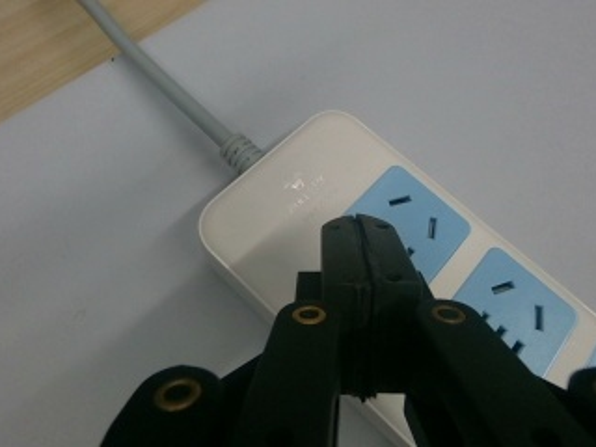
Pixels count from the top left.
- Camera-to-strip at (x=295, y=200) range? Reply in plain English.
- Approximately 129 millimeters.
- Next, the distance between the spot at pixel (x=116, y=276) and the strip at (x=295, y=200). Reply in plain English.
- Somewhere around 70 millimeters.
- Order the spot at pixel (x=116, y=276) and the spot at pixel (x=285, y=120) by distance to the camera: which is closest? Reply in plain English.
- The spot at pixel (x=116, y=276), it seems.
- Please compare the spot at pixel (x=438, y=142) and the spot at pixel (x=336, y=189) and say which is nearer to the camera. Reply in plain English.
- Going with the spot at pixel (x=336, y=189).
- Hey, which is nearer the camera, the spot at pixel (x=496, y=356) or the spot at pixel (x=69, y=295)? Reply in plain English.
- Closer: the spot at pixel (x=496, y=356)
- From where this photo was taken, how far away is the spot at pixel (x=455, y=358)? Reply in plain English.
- Looks like 60 millimeters.
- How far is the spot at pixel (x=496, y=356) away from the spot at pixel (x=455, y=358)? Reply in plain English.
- roughly 6 millimeters
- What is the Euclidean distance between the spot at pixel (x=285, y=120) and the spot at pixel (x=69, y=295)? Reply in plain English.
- approx 106 millimeters
